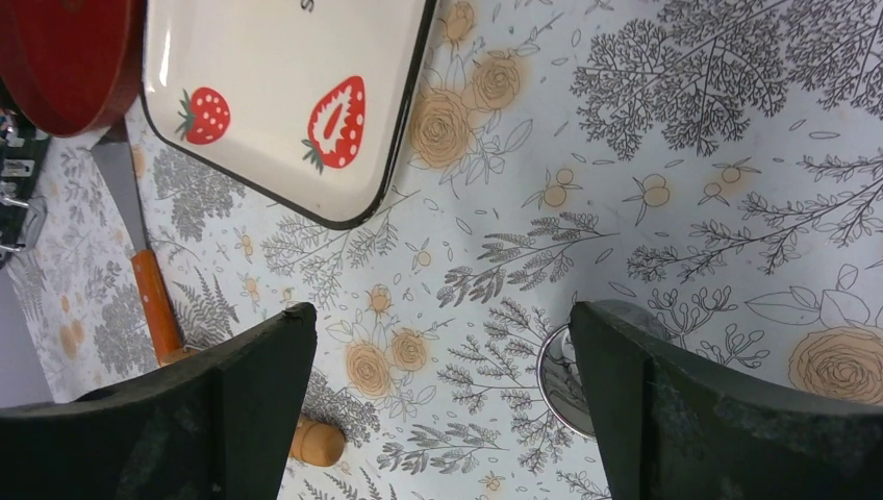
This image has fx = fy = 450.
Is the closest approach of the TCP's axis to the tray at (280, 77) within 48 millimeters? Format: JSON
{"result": false}

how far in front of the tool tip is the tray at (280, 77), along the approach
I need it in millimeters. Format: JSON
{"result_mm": 207}

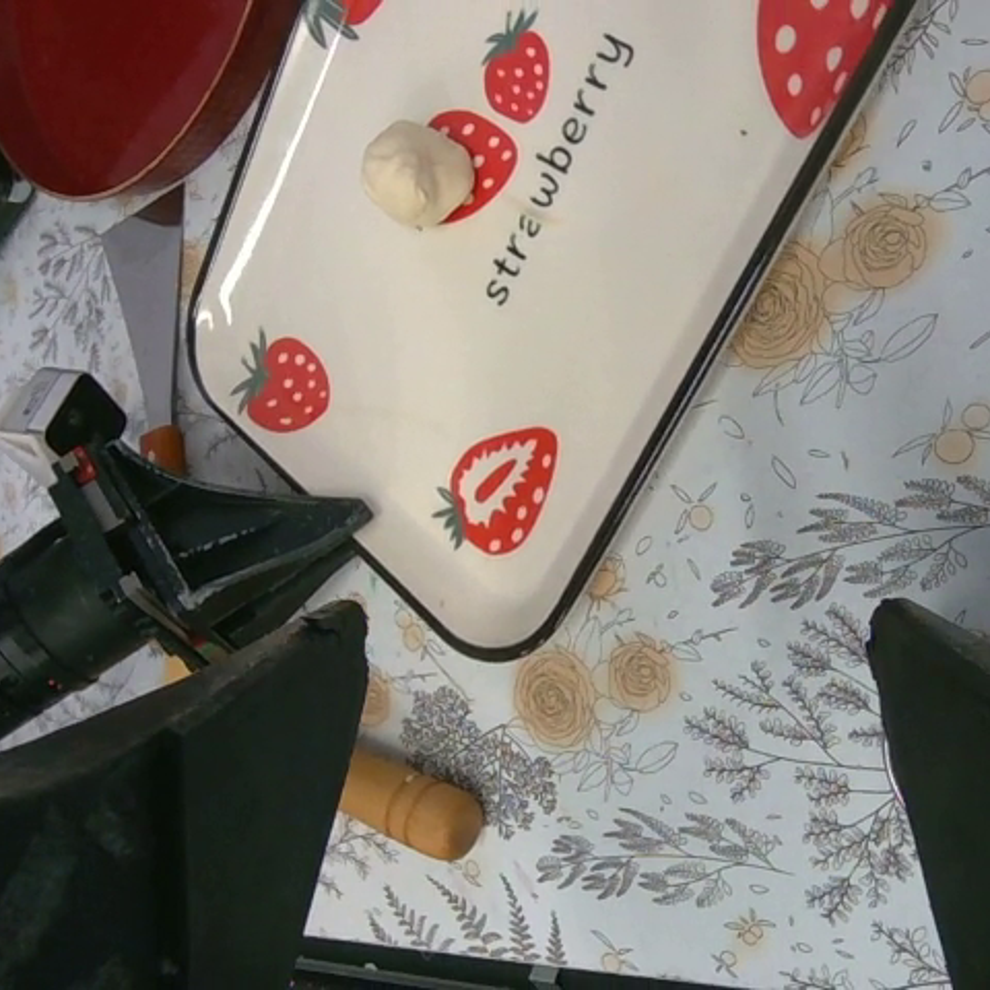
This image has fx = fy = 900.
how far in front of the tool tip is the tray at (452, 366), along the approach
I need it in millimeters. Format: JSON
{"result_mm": 199}

